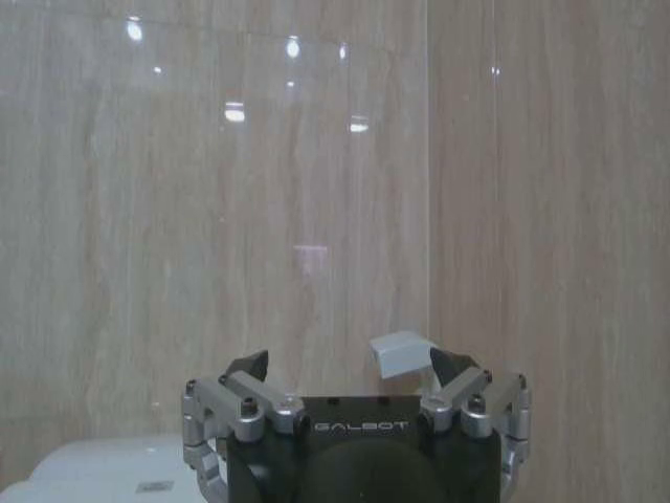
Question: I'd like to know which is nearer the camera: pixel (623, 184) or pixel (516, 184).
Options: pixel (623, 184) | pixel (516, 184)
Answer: pixel (623, 184)

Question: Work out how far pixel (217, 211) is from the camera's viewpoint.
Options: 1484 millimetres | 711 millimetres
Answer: 711 millimetres

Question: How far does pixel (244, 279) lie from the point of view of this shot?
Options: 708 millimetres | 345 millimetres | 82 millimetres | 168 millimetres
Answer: 708 millimetres

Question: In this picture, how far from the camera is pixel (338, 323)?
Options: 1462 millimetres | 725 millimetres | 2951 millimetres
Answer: 725 millimetres

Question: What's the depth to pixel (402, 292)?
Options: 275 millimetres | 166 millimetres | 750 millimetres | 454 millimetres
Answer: 750 millimetres

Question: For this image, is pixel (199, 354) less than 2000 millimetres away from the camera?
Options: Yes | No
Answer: Yes

